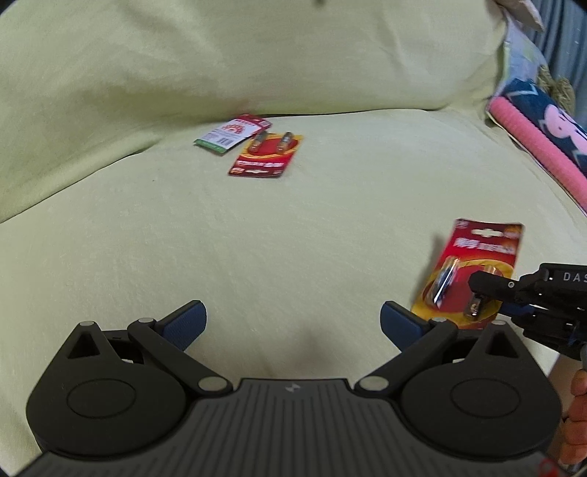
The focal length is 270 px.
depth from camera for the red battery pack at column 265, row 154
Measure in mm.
368

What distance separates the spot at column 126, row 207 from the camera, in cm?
29.6

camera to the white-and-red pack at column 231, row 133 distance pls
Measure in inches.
15.7

